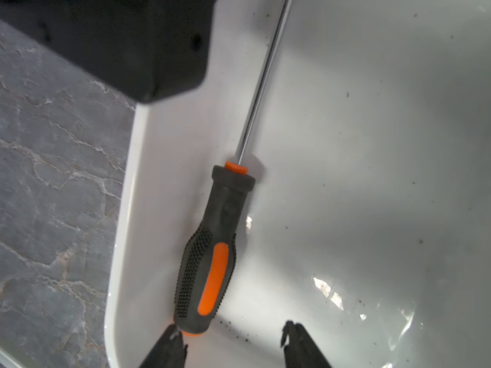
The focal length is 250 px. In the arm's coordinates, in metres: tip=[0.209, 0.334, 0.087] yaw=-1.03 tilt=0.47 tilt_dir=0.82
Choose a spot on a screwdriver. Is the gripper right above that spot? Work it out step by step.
Screwdriver: pixel (209, 259)
Where the gripper would land: (246, 281)
Error right in the image: about -0.018 m
Error up in the image: about 0.019 m
Image right, in the arm's axes = (cos(yaw), sin(yaw)) = (cos(-1.03), sin(-1.03)) = (0.515, -0.857)
Image up, in the arm's axes = (-sin(yaw), cos(yaw)) = (0.857, 0.515)
Move = error right * image right + error up * image up = -0.018 * (0.515, -0.857) + 0.019 * (0.857, 0.515) = (0.007, 0.025) m
Goal = tip + move = (0.209, 0.334) + (0.007, 0.025) = (0.216, 0.359) m
Distance to move = sqrt(0.007^2 + 0.025^2) = 0.026 m
Lined up (within 0.02 m)? 0.026 >= 0.02, so no
